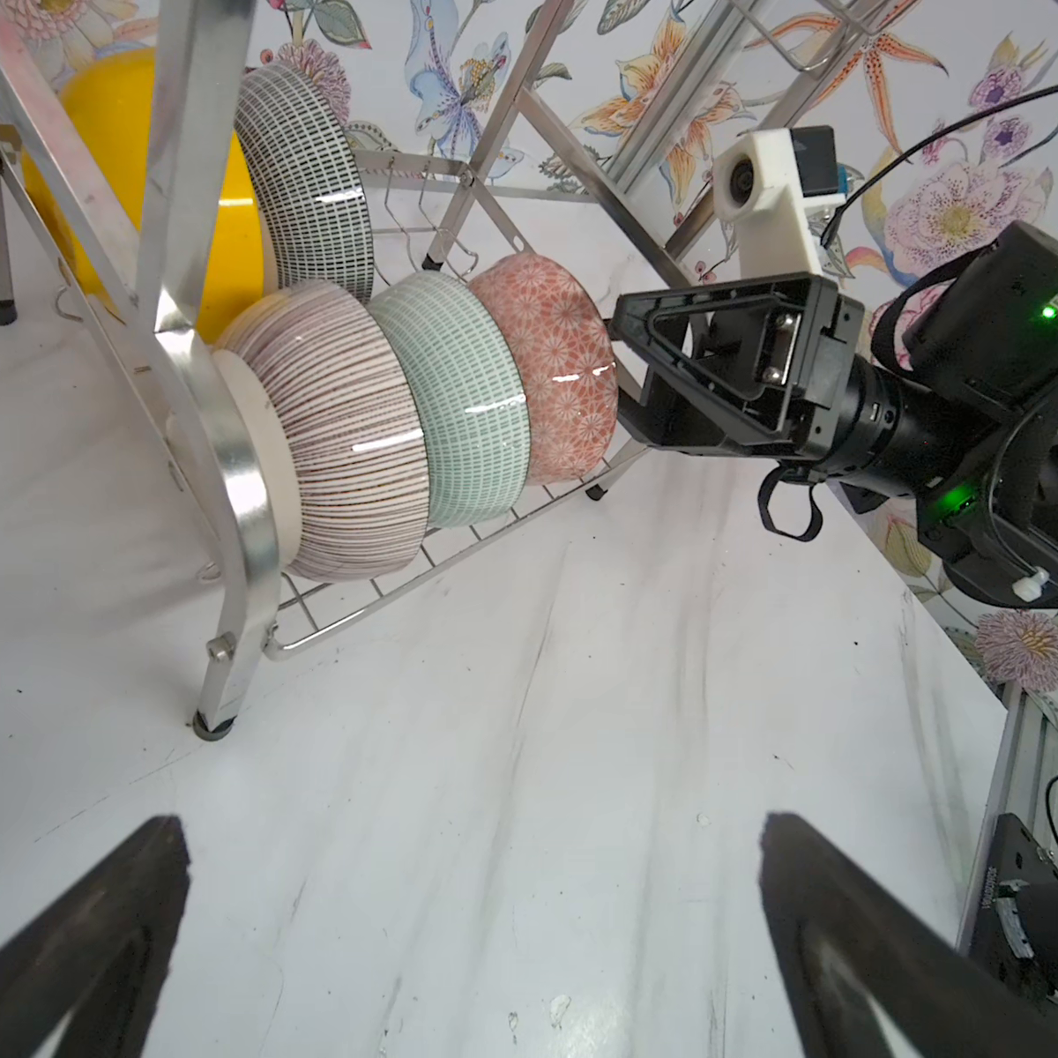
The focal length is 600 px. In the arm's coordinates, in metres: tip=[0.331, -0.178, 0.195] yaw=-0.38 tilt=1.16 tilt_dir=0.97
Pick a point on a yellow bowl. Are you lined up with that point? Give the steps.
Yellow bowl: at (110, 93)
Where the gripper would land if lowered vertically: (253, 942)
Gap right in the picture ~ -0.124 m
Gap up in the picture ~ 0.228 m
Picture right, in the arm's axes = (cos(yaw), sin(yaw)) = (cos(-0.38), sin(-0.38)) = (0.929, -0.371)
Picture up, in the arm's axes = (-sin(yaw), cos(yaw)) = (0.371, 0.929)
Move = gap right * picture right + gap up * picture up = -0.124 * (0.929, -0.371) + 0.228 * (0.371, 0.929) = (-0.031, 0.258) m
Target = tip + move = (0.331, -0.178) + (-0.031, 0.258) = (0.300, 0.080) m
Length of the move = sqrt((-0.031)**2 + 0.258**2) = 0.260 m
Lined up (within 0.02 m)? 0.260 >= 0.02, so no
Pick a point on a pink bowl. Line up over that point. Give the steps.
Pink bowl: at (540, 306)
Where the gripper would land if lowered vertically: (253, 942)
Gap right in the picture ~ 0.055 m
Gap up in the picture ~ 0.218 m
Picture right, in the arm's axes = (cos(yaw), sin(yaw)) = (cos(-0.38), sin(-0.38)) = (0.929, -0.371)
Picture up, in the arm's axes = (-sin(yaw), cos(yaw)) = (0.371, 0.929)
Move = gap right * picture right + gap up * picture up = 0.055 * (0.929, -0.371) + 0.218 * (0.371, 0.929) = (0.132, 0.182) m
Target = tip + move = (0.331, -0.178) + (0.132, 0.182) = (0.463, 0.004) m
Length of the move = sqrt(0.132**2 + 0.182**2) = 0.225 m
Already lined up (within 0.02 m)? 0.225 >= 0.02, so no
